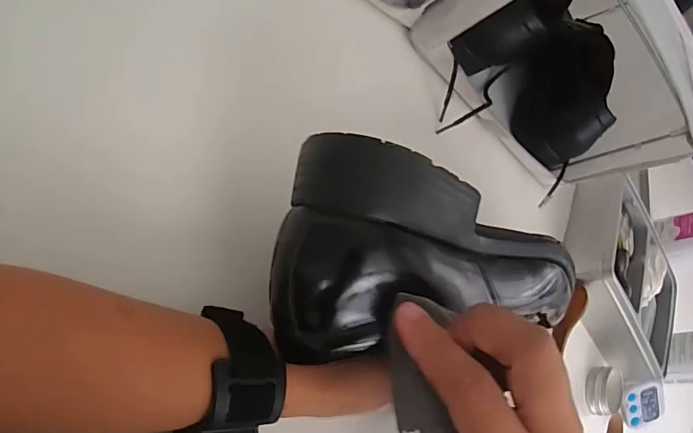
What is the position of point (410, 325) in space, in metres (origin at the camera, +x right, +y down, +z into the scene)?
(0.026, 0.044, 0.197)

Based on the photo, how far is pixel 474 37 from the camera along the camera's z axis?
0.405 metres

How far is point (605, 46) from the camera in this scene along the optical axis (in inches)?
18.52

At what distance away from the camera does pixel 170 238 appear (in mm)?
247

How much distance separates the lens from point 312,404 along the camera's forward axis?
226 mm

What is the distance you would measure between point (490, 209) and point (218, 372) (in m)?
0.316

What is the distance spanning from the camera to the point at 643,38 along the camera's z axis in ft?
1.015

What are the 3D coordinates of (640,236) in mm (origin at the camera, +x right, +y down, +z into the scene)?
(363, 12, 535)

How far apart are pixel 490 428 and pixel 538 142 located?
365 millimetres

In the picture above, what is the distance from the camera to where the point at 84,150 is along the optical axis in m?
0.242

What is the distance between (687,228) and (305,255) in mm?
672

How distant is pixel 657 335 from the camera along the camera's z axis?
538 millimetres

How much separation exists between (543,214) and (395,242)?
1.060ft

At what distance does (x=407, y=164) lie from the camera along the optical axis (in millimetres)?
214

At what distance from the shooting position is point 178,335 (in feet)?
0.631

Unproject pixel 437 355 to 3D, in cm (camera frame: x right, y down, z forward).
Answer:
(3.6, 5.3, 18.5)
